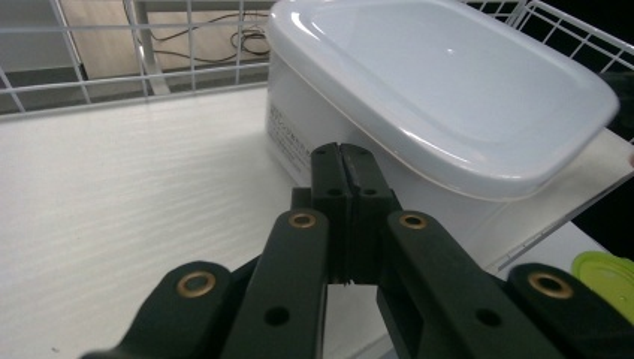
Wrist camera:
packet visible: no
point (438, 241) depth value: 7.1 centimeters
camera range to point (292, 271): 6.1 centimeters
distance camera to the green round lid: 35.1 centimeters
